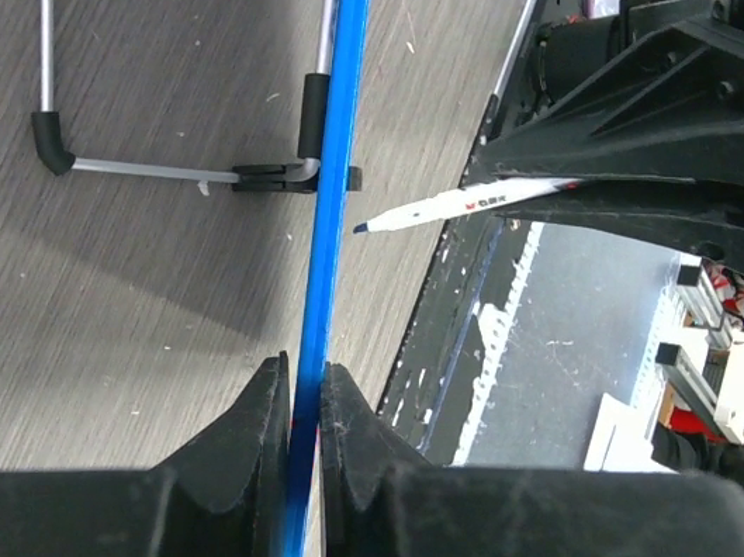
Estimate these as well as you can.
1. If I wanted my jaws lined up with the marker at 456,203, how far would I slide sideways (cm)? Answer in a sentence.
For the fingers to line up with the marker at 456,203, the hand should shift 5.8 cm right.
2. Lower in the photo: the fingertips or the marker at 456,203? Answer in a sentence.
In the photo, the fingertips appear lower than the marker at 456,203.
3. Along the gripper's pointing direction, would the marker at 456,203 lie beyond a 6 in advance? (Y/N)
N
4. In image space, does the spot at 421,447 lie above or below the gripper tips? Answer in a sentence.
In the image, the spot at 421,447 is below the gripper tips.
